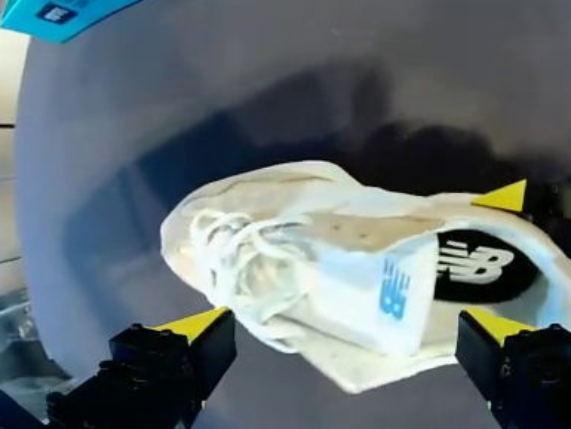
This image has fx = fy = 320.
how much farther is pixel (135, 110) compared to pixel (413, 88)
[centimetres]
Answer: about 10.4 centimeters
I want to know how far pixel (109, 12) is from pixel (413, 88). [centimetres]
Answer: about 39.8 centimeters
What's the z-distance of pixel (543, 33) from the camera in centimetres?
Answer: about 15.3 centimeters
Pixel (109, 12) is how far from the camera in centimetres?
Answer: about 30.9 centimeters
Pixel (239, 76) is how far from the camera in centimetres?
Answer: about 25.5 centimeters
